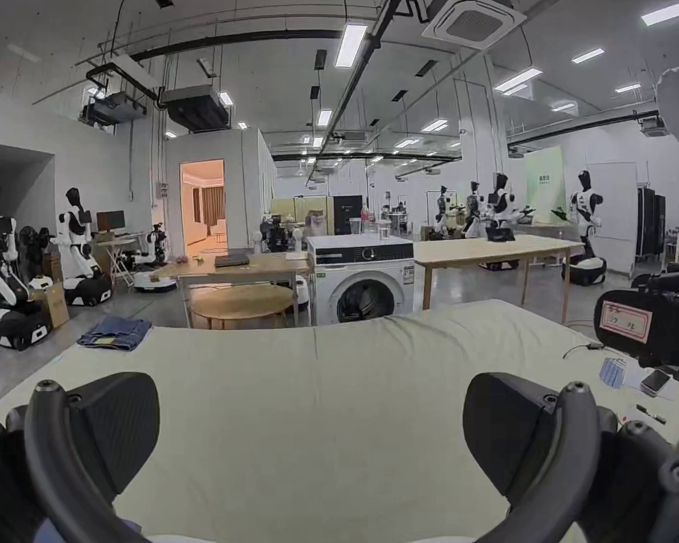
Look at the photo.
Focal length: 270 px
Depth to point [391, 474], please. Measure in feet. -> Close to 1.4ft.
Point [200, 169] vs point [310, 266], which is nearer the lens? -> Closer: point [310, 266]
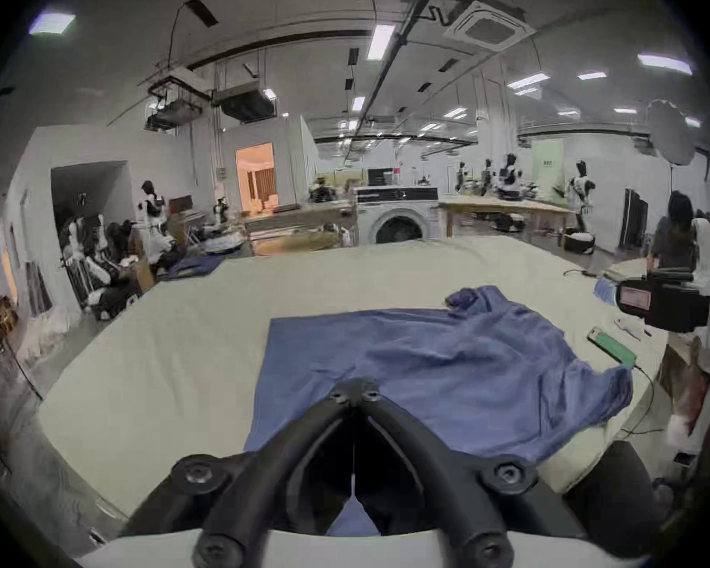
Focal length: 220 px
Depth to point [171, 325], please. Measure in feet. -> Close to 1.6ft.
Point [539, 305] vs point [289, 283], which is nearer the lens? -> Closer: point [539, 305]
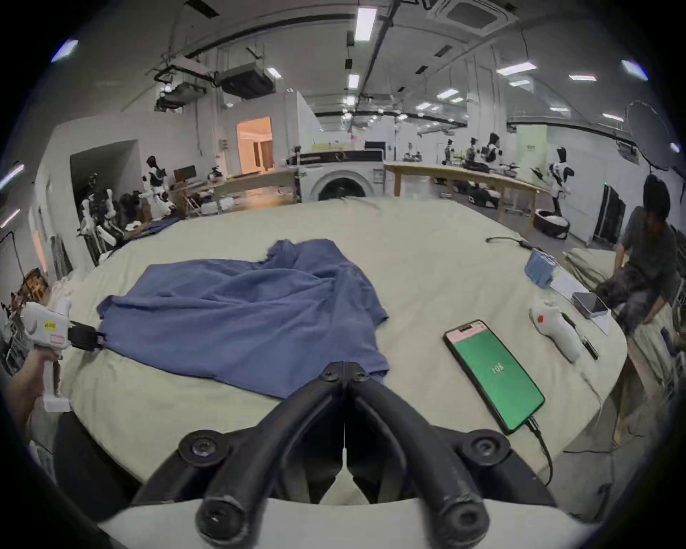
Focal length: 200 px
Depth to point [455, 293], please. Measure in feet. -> Close to 1.1ft.
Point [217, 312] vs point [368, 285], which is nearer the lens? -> Closer: point [217, 312]
